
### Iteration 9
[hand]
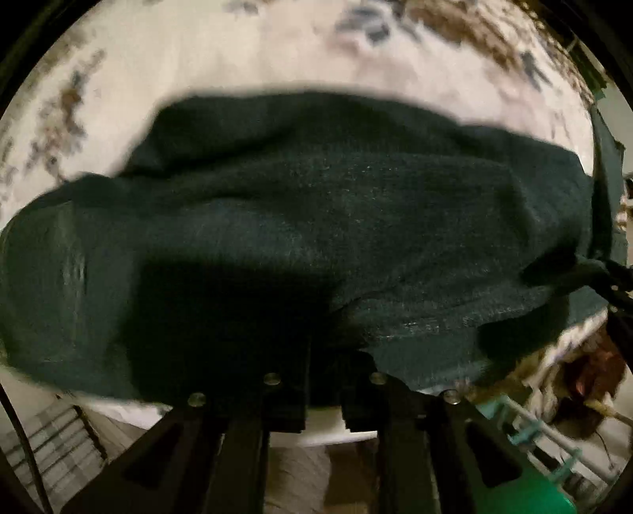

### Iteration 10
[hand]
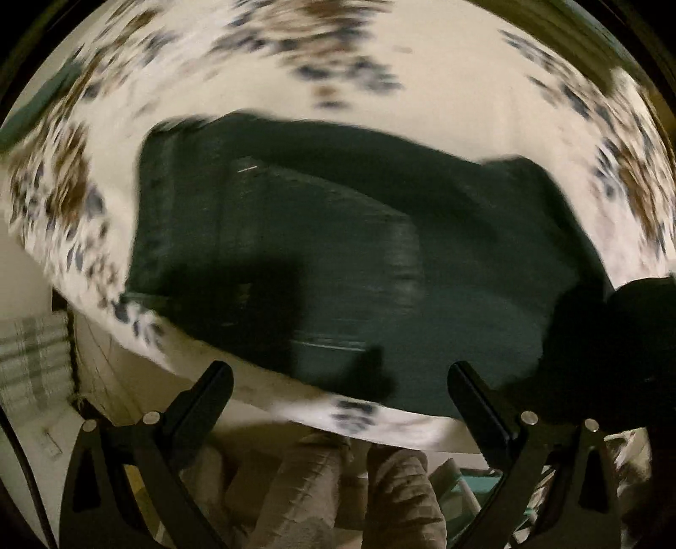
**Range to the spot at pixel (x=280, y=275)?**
166 mm.

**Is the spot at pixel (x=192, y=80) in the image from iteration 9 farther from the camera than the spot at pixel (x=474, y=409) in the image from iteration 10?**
Yes.

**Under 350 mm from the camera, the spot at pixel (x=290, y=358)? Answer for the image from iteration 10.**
Yes.

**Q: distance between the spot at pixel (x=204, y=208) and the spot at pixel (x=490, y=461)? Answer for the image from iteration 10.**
221 mm.

